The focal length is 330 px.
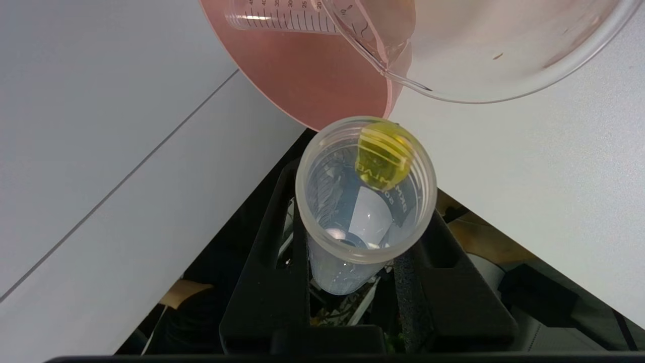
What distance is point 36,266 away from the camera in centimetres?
32.5

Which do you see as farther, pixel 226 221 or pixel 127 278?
pixel 226 221

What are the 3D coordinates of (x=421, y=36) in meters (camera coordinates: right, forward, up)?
(0.072, 0.229, 0.101)

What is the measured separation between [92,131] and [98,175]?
2.14 inches

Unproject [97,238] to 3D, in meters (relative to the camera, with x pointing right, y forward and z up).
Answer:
(-0.260, 0.377, -0.070)

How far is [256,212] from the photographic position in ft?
2.625

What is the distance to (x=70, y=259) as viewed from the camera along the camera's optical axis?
35.9 cm

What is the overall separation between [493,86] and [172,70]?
1.024ft

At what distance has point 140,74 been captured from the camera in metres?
0.293

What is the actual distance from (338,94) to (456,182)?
168mm

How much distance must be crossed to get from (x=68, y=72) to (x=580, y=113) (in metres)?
0.349

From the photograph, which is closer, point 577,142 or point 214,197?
point 577,142

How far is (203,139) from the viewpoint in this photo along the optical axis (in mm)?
443

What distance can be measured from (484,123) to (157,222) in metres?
0.433

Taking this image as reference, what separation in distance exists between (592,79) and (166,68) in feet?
1.091

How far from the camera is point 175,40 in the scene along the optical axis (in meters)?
0.303

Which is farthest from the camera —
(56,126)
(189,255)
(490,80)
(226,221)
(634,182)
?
(226,221)

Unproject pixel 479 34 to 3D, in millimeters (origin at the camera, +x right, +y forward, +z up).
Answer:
(99, 199, 89)

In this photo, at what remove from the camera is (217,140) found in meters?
0.479

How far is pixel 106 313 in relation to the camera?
1.628 feet

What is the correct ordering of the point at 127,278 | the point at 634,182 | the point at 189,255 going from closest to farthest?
1. the point at 634,182
2. the point at 127,278
3. the point at 189,255

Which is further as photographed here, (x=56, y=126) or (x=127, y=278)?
(x=127, y=278)

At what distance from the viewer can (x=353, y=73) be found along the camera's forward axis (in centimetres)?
25.4
